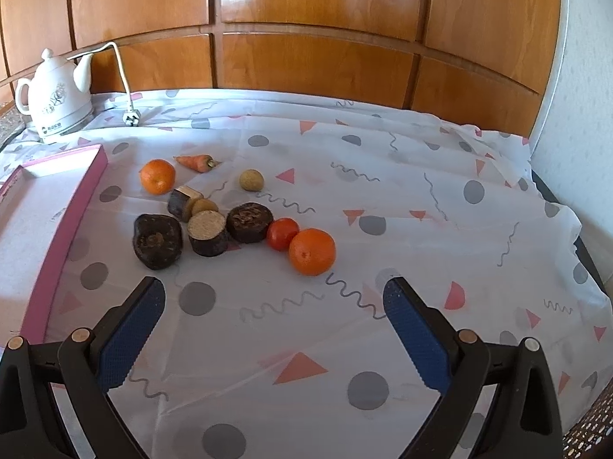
If this scene were split into depth-ordered layers for compositing, would the layer for the big orange near 311,249 sit above the layer for the carrot?
(1) yes (2) no
1
Were the photo reflected across its horizontal midline, where would the carrot end up, right or left?
(1) right (2) left
2
If y counts upward from the bottom of the image, does max(y of the big orange near 311,249, y of the carrot) equal the y of the big orange near 311,249?
(1) no (2) yes
1
If a ripple spread out evenly in all directions from the camera, which object would it pass first, the carrot or the big orange near 311,249?
(1) the big orange (2) the carrot
1
With pixel x growing to the right, is the x of the carrot minus the x of the big orange near 311,249 negative or positive?
(1) negative (2) positive
1
